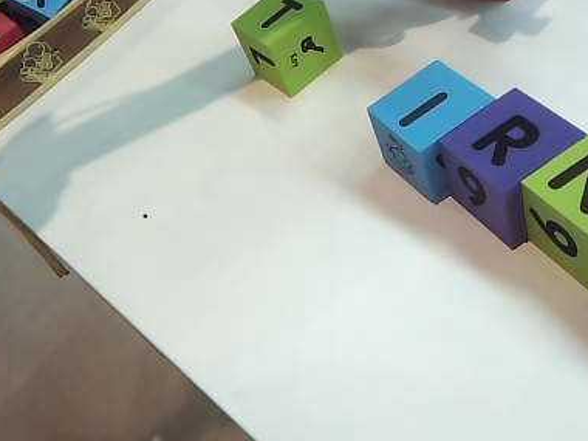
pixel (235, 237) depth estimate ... 453 mm.
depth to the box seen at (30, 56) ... 610 mm.
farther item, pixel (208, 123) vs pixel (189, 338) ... Pixel (208, 123).
